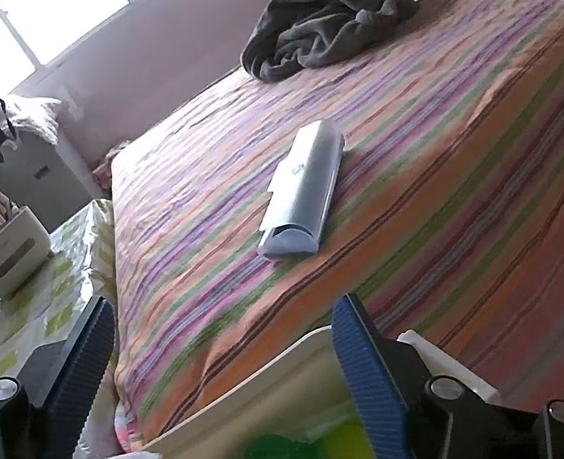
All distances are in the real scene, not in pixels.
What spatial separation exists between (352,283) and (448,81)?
10.53 inches

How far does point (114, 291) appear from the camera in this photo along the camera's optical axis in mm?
603

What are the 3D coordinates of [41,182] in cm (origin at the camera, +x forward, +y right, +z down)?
(192.9, -122.1, -23.2)

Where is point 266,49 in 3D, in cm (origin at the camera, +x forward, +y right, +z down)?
(95.3, -2.8, -42.5)

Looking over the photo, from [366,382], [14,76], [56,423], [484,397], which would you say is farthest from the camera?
[14,76]

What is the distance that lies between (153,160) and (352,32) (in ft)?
1.817

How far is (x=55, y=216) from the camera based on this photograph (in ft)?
6.672

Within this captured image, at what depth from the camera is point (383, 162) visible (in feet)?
1.194

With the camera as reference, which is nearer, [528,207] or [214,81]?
[528,207]

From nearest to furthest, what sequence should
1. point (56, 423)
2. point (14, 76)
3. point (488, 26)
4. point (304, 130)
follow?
point (56, 423) < point (304, 130) < point (488, 26) < point (14, 76)

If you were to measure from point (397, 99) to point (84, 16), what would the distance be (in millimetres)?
2590

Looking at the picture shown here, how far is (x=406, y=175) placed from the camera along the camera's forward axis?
335mm

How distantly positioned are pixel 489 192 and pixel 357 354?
27.8cm

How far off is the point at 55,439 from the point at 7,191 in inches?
86.69

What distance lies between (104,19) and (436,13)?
2.364 metres

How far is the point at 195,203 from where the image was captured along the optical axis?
546mm

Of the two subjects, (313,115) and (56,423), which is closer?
(56,423)

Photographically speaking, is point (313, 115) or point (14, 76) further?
point (14, 76)

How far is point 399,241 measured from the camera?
0.307 meters

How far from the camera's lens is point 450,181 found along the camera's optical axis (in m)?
0.321

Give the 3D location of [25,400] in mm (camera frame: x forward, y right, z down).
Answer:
(67, -48, 34)

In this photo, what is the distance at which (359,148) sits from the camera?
0.410 m

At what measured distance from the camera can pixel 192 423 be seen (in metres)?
0.234
